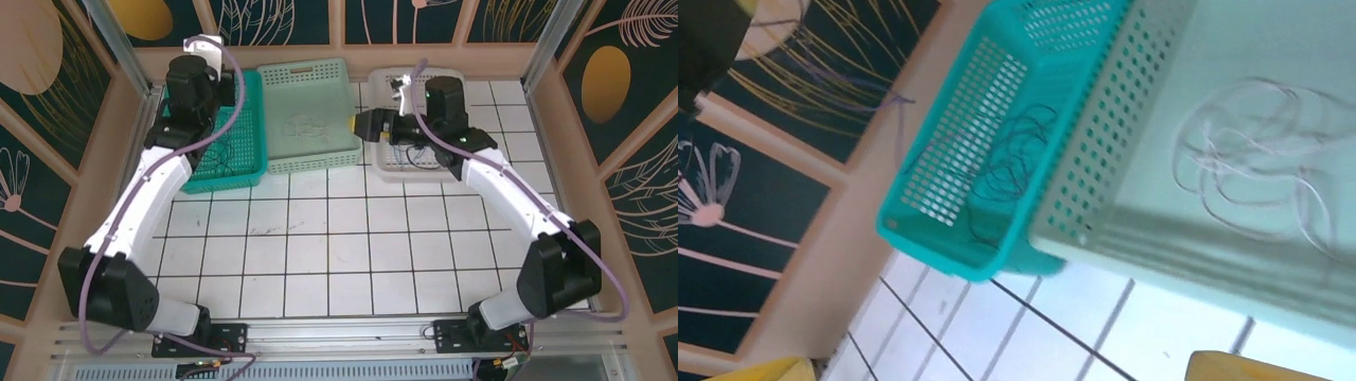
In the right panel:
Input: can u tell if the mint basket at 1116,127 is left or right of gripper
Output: Right.
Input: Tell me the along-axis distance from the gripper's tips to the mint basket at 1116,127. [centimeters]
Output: 35.2 centimeters.
